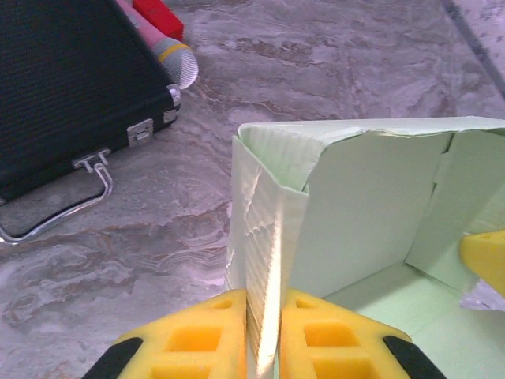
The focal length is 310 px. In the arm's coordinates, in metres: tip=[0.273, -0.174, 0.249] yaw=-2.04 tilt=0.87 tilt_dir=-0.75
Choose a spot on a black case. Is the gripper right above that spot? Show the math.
Black case: pixel (87, 92)
Spot straight below the gripper: (260, 306)
Gap right in the picture ≈ -0.111 m
Gap up in the picture ≈ 0.181 m
Picture right, in the arm's axes = (cos(yaw), sin(yaw)) = (cos(-2.04), sin(-2.04)) = (-0.452, -0.892)
Picture up, in the arm's axes = (-sin(yaw), cos(yaw)) = (0.892, -0.452)
Move = gap right * picture right + gap up * picture up = -0.111 * (-0.452, -0.892) + 0.181 * (0.892, -0.452) = (0.212, 0.017) m
Goal = tip + move = (0.273, -0.174) + (0.212, 0.017) = (0.485, -0.157) m
Length of the move = sqrt(0.212^2 + 0.017^2) = 0.213 m
Lined up (within 0.02 m)? 0.213 >= 0.02, so no
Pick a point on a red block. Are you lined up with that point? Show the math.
Red block: pixel (153, 11)
Spot straight below the gripper: (260, 306)
Gap right in the picture ≈ -0.072 m
Gap up in the picture ≈ 0.331 m
Picture right, in the arm's axes = (cos(yaw), sin(yaw)) = (cos(-2.04), sin(-2.04)) = (-0.452, -0.892)
Picture up, in the arm's axes = (-sin(yaw), cos(yaw)) = (0.892, -0.452)
Move = gap right * picture right + gap up * picture up = -0.072 * (-0.452, -0.892) + 0.331 * (0.892, -0.452) = (0.328, -0.085) m
Goal = tip + move = (0.273, -0.174) + (0.328, -0.085) = (0.601, -0.259) m
Length of the move = sqrt(0.328^2 + (-0.085)^2) = 0.339 m
Lined up (within 0.02 m)? 0.339 >= 0.02, so no
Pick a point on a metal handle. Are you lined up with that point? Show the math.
Metal handle: pixel (99, 167)
Spot straight below the gripper: (260, 306)
Gap right in the picture ≈ -0.098 m
Gap up in the picture ≈ 0.126 m
Picture right, in the arm's axes = (cos(yaw), sin(yaw)) = (cos(-2.04), sin(-2.04)) = (-0.452, -0.892)
Picture up, in the arm's axes = (-sin(yaw), cos(yaw)) = (0.892, -0.452)
Move = gap right * picture right + gap up * picture up = -0.098 * (-0.452, -0.892) + 0.126 * (0.892, -0.452) = (0.157, 0.030) m
Goal = tip + move = (0.273, -0.174) + (0.157, 0.030) = (0.430, -0.144) m
Length of the move = sqrt(0.157^2 + 0.030^2) = 0.160 m
Lined up (within 0.02 m)? 0.160 >= 0.02, so no
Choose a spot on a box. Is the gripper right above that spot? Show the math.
Box: pixel (353, 212)
Spot straight below the gripper: (260, 306)
Gap right in the picture ≈ 0.066 m
Gap up in the picture ≈ 0.049 m
Picture right, in the arm's axes = (cos(yaw), sin(yaw)) = (cos(-2.04), sin(-2.04)) = (-0.452, -0.892)
Picture up, in the arm's axes = (-sin(yaw), cos(yaw)) = (0.892, -0.452)
Move = gap right * picture right + gap up * picture up = 0.066 * (-0.452, -0.892) + 0.049 * (0.892, -0.452) = (0.014, -0.081) m
Goal = tip + move = (0.273, -0.174) + (0.014, -0.081) = (0.287, -0.255) m
Length of the move = sqrt(0.014^2 + (-0.081)^2) = 0.082 m
Lined up (within 0.02 m)? 0.082 >= 0.02, so no
